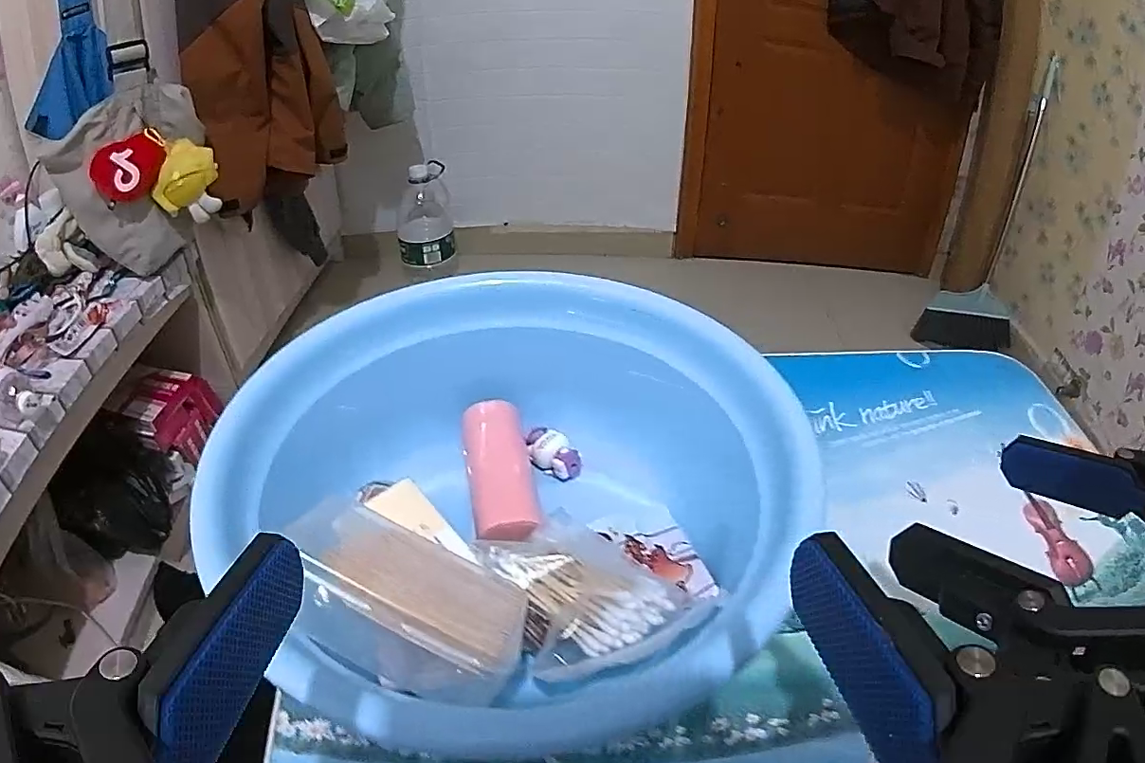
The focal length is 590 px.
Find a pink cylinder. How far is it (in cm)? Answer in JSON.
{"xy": [502, 488], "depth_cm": 28.8}
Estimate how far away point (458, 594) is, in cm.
21.2
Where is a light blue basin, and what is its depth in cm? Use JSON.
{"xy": [677, 415], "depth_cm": 29.9}
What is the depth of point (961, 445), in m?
0.343
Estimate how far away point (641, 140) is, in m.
1.488
